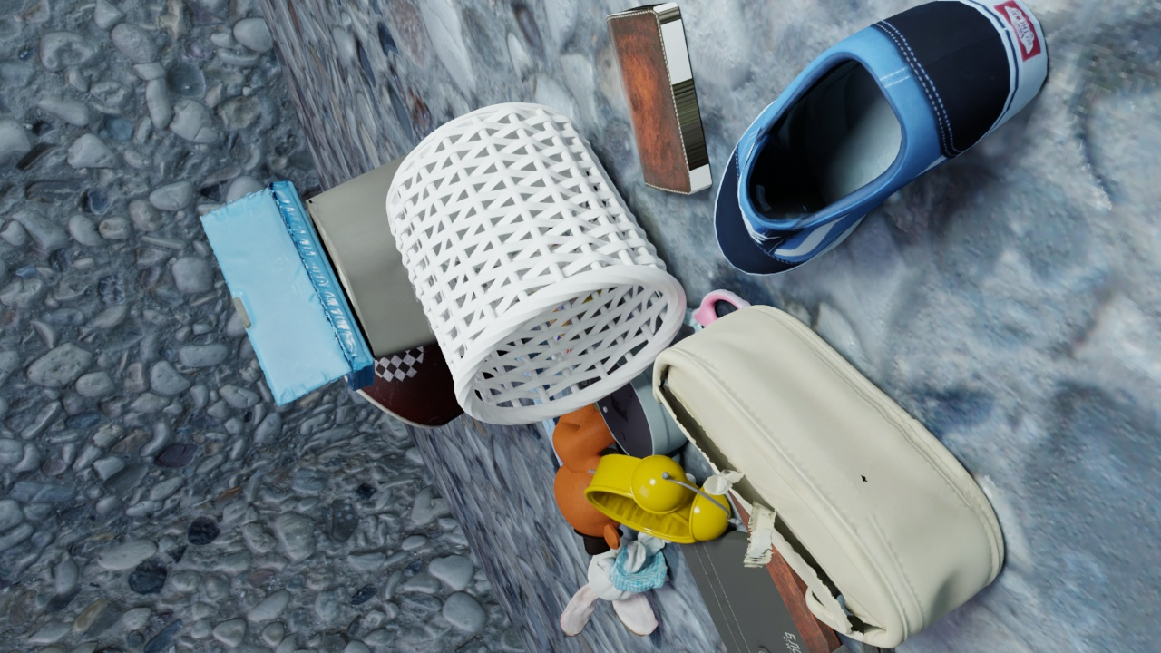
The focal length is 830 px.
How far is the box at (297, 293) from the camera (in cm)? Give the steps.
Opposite edges: (270, 185), (359, 387)
Actual size ≈ 23.8 cm
Size in pixels = √((359 − 270)² + (387 − 185)²) = 221 px
Depth = focal length × actual size ÷ size in pixels = 830 × 23.8 ÷ 221 = 89.4 cm
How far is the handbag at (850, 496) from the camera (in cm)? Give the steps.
Opposite edges: (684, 339), (956, 608)
Actual size ≈ 24.1 cm
Size in pixels = √((956 − 684)² + (608 − 339)²) = 383 px
Depth = focal length × actual size ÷ size in pixels = 830 × 24.1 ÷ 383 = 52.2 cm
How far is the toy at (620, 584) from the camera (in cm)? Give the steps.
Opposite edges: (560, 622), (658, 622)
Actual size ≈ 12.1 cm
Size in pixels = 658 − 560 = 98 px
Depth = focal length × actual size ÷ size in pixels = 830 × 12.1 ÷ 98 = 102.5 cm
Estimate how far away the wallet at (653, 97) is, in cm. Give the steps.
Opposite edges: (642, 5), (684, 194)
Actual size ≈ 13.2 cm
Size in pixels = √((684 − 642)² + (194 − 5)²) = 194 px
Depth = focal length × actual size ÷ size in pixels = 830 × 13.2 ÷ 194 = 56.5 cm
